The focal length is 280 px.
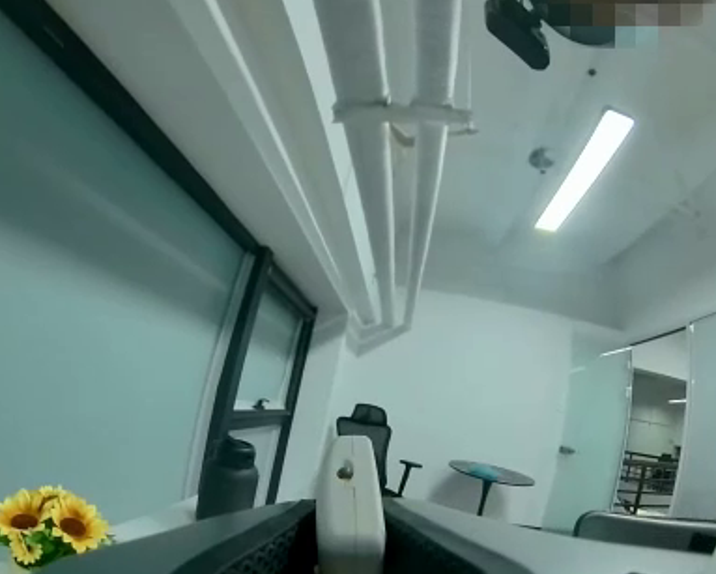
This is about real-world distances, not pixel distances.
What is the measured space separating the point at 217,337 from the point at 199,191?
0.64m

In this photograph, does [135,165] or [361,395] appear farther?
[361,395]

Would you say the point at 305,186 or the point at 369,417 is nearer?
the point at 305,186

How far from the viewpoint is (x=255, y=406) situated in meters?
1.55

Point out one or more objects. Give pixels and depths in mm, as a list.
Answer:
- remote [350,559]: 60 mm

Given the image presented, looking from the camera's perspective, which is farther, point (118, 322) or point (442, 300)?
point (442, 300)

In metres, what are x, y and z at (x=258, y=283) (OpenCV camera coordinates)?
(-0.487, -0.030, 1.370)

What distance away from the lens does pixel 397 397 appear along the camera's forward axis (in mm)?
2789

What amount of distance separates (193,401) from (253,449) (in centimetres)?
70.9

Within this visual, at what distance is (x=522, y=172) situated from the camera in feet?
7.88

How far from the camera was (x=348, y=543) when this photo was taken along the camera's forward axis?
62 millimetres

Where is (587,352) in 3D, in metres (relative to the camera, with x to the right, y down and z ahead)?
(2.691, 0.618, 2.761)

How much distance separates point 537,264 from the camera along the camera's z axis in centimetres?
325.8

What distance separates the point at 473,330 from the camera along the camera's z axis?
118.37 inches

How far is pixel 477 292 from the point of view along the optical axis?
318.4 cm

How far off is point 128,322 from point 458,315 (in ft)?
9.85

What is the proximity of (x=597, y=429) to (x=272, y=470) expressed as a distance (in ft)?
11.30

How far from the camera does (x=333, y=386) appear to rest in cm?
200.9
